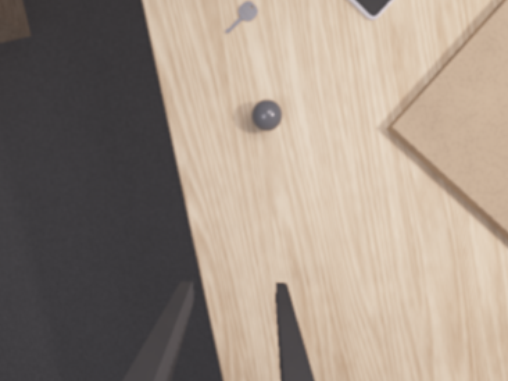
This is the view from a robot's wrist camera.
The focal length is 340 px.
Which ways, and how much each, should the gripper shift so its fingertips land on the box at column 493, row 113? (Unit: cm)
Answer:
To get to the box: 29.9 centimeters to the right, 4.3 centimeters up and 33.1 centimeters forward.
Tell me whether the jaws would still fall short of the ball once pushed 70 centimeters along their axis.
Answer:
no
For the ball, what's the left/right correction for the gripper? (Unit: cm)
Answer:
Just about 1.8 centimeters to the right.
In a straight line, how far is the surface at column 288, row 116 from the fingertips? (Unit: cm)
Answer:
The surface at column 288, row 116 is 35.7 centimeters away.
